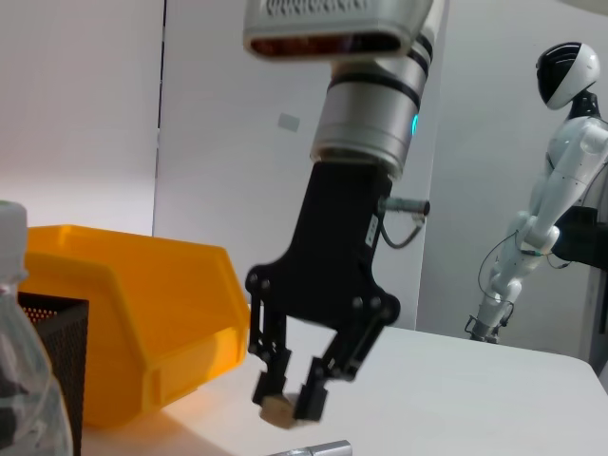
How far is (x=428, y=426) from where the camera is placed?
464 mm

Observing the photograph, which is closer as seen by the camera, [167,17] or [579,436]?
[579,436]

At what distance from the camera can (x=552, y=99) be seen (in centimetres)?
186.7

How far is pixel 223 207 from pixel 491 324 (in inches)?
50.62

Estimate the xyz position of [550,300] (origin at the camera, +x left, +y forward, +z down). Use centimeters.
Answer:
(-102.5, 237.1, 28.6)

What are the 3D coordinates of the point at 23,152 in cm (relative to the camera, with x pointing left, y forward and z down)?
(28.6, 60.8, -8.1)

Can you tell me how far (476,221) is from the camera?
8.197ft

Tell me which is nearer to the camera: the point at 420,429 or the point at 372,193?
the point at 372,193

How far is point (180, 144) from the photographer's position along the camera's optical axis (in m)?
0.843

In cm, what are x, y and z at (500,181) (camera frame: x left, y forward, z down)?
(-85.8, 247.1, -20.6)

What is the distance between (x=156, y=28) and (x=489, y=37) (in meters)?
1.944

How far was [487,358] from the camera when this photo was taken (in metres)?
0.652

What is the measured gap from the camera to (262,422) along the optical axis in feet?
1.460

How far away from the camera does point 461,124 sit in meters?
2.469

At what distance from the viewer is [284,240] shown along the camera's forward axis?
820 millimetres

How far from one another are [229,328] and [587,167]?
152.5 centimetres

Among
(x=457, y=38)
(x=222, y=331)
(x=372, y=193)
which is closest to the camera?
(x=372, y=193)

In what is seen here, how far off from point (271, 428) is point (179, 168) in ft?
1.641

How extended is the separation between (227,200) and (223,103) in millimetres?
139

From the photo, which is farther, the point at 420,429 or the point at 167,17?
the point at 167,17

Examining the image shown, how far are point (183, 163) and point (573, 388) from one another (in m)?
0.572

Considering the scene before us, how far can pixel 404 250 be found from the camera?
2.600 ft

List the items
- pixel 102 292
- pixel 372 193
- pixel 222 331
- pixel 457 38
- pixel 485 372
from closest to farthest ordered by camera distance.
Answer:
pixel 372 193 → pixel 102 292 → pixel 222 331 → pixel 485 372 → pixel 457 38
